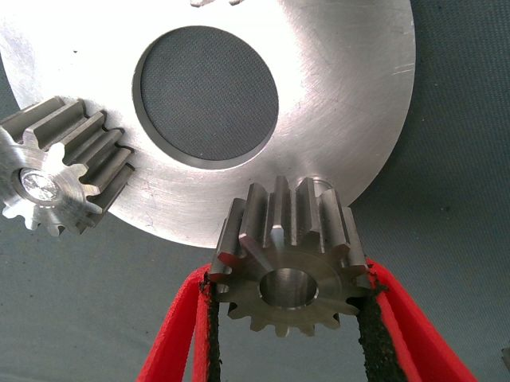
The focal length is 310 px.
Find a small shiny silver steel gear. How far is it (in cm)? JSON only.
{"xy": [64, 167], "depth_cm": 8.9}
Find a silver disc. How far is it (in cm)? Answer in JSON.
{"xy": [339, 56], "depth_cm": 9.4}
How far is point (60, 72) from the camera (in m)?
0.100
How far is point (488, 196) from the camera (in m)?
0.128
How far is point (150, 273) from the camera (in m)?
0.166
